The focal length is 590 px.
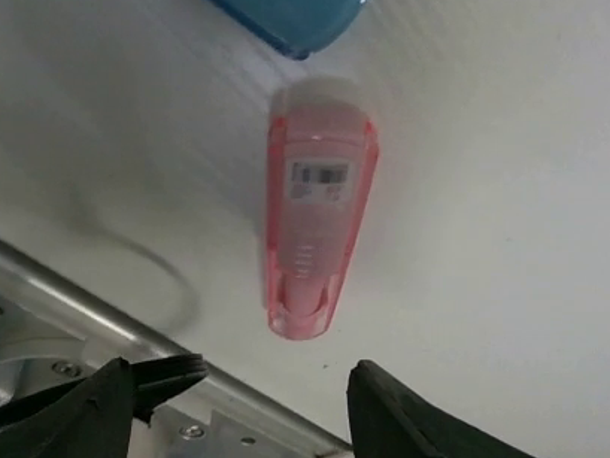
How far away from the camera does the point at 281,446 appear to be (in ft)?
0.82

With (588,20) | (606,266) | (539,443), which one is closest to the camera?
(588,20)

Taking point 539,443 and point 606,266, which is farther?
point 539,443

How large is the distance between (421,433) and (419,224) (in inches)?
3.44

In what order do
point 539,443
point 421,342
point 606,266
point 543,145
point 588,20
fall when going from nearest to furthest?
point 588,20
point 543,145
point 606,266
point 421,342
point 539,443

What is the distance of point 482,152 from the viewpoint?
15.5 cm

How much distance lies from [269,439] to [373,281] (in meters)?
0.10

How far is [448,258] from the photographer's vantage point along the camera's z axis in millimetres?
182

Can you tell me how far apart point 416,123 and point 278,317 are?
2.96 inches

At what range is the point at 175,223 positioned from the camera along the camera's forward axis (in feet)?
0.56

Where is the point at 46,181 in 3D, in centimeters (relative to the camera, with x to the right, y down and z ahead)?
(-7.2, -1.4, 16.0)

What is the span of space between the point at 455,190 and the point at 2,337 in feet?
0.48

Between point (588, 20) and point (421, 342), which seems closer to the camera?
point (588, 20)

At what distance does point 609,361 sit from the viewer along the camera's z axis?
8.62 inches

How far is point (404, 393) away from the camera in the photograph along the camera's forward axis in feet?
0.38

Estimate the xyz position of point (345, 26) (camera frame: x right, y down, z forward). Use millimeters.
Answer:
(8, -39, 119)

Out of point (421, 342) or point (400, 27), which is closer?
point (400, 27)

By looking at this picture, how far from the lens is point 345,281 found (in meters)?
0.19

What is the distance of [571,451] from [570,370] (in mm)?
72

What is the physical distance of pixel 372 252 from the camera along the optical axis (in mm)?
180

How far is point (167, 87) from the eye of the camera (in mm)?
141

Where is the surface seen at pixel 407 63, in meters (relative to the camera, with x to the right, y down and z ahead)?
(0.023, -0.037, 0.138)
